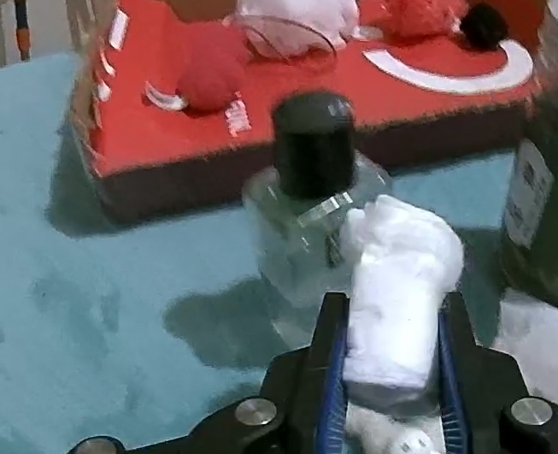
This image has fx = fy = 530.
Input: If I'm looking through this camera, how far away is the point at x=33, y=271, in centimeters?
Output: Around 25.5 cm.
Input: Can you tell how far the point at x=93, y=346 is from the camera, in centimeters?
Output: Around 22.0 cm.
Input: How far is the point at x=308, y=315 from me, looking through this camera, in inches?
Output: Around 7.2 in.
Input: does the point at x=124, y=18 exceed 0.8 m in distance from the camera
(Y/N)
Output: N.
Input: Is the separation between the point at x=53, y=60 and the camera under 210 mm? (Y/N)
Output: N.
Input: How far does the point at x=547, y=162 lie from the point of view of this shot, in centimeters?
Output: Around 16.2 cm.
